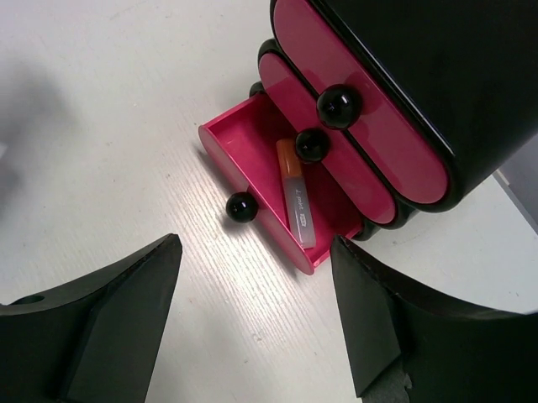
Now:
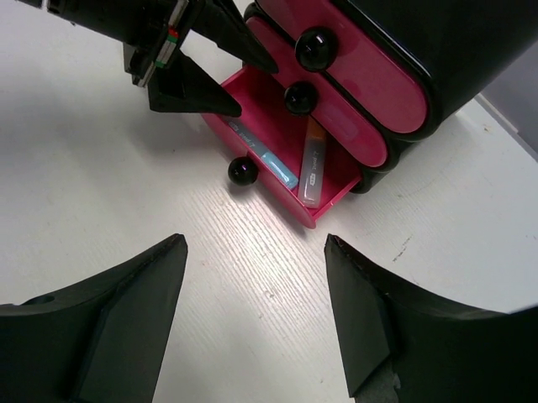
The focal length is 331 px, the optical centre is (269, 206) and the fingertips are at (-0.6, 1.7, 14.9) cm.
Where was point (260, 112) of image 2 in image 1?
[264, 148]
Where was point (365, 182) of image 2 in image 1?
[364, 231]
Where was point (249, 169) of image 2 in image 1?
[249, 207]
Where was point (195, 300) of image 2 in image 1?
[179, 340]
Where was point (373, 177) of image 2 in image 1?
[374, 228]
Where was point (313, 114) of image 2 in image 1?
[324, 163]
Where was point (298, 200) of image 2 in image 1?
[297, 241]
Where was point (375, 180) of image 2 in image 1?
[375, 230]
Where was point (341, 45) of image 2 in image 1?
[365, 107]
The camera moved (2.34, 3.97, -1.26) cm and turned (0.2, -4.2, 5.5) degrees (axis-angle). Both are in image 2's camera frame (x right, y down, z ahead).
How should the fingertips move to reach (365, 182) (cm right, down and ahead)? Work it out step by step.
Match in image 1: (364, 231)
Lens distortion: small
Without the rotation = (364, 231) rotated by (-0.2, 4.2, -5.5) degrees = (393, 222)
Disparity in y = 222 - 182 = 40 px
Pixels from centre = 222 - 206 = 16 px
Depth = (focal length * move down - pixels from centre * move ahead) / disparity = (331 * 3.97 - 16 * (-1.26)) / 40 = (1314.07 - (-20.16)) / 40 = 1334.23 / 40 = 33.4 cm
Right of the camera = (x - centre x) * depth / focal length = (365 - 269) * 33.4 / 331 = 9.7 cm
Down from the camera = (y - centre y) * depth / focal length = (182 - 206) * 33.4 / 331 = -2.4 cm
Offset = (right, down, depth) - fingertips = (9.7, -2.4, 33.4) - (-0.6, 1.7, 14.9) = (10.3, -4.1, 18.5) cm
Is that point where the fingertips would close? no
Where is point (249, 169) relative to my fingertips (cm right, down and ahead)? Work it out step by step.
Match in image 1: (249, 207)
Lens distortion: small
Without the rotation = (249, 207) rotated by (-0.2, 4.2, -5.5) degrees = (273, 209)
Disparity in y = 209 - 169 = 40 px
Pixels from centre = 209 - 206 = 3 px
Depth = (focal length * move down - pixels from centre * move ahead) / disparity = (331 * 3.97 - 3 * (-1.26)) / 40 = (1314.07 - (-3.78)) / 40 = 1317.85 / 40 = 32.9 cm
Right of the camera = (x - centre x) * depth / focal length = (249 - 269) * 32.9 / 331 = -2.0 cm
Down from the camera = (y - centre y) * depth / focal length = (169 - 206) * 32.9 / 331 = -3.7 cm
Offset = (right, down, depth) - fingertips = (-2.0, -3.7, 32.9) - (-0.6, 1.7, 14.9) = (-1.4, -5.4, 18.0) cm
Is that point where the fingertips would close? no
